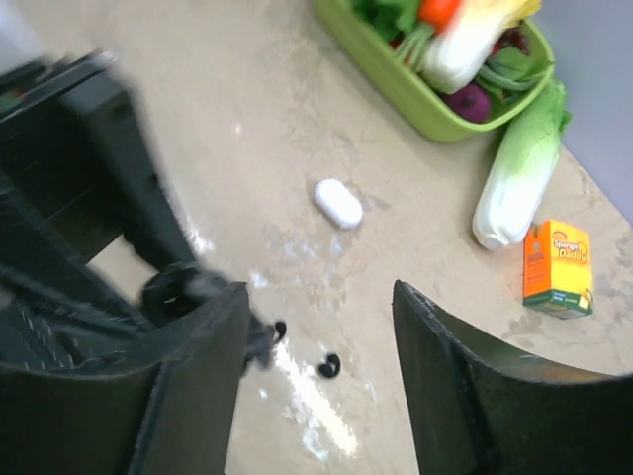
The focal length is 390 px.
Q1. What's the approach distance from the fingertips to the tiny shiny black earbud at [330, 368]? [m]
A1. roughly 0.081 meters

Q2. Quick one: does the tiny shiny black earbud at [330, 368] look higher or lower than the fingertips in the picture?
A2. lower

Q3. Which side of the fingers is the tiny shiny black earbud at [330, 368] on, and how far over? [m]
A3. right by 0.008 meters

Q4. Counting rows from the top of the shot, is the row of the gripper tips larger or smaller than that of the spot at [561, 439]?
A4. smaller

